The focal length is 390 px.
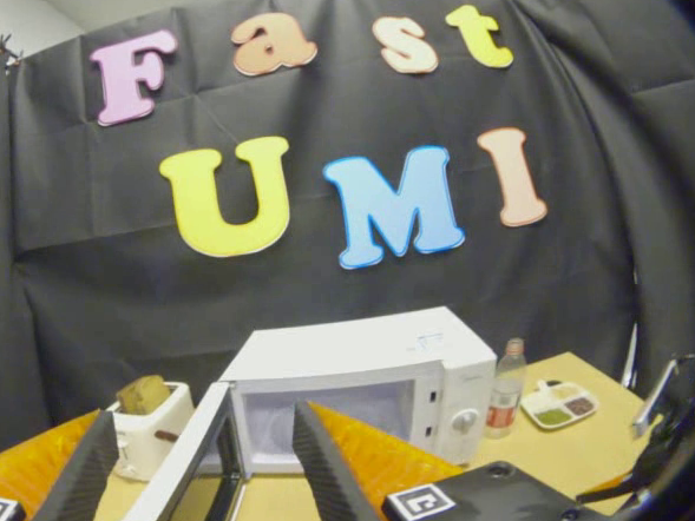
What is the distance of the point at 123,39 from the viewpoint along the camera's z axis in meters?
0.885

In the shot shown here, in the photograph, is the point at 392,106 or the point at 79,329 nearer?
the point at 79,329

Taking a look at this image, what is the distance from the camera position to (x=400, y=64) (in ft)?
3.316

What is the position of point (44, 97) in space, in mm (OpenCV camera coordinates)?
(-910, -617, 801)

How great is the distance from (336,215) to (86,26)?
2.954 meters

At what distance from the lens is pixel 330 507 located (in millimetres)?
93

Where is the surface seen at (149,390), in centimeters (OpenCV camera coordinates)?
(-37.0, 30.7, 63.5)

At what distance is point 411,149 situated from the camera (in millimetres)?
1010

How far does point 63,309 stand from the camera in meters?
0.802

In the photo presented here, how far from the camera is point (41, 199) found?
77.7 cm

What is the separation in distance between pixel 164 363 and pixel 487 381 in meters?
0.786

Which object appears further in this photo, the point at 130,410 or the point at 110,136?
the point at 110,136

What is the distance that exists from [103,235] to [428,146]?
94.3 centimetres

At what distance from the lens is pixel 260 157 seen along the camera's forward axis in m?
0.940

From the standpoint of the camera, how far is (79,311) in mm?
820

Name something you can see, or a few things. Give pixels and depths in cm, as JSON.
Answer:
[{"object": "white toaster", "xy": [149, 435], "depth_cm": 54.3}]

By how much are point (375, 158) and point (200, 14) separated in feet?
2.630

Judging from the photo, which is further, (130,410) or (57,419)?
(57,419)
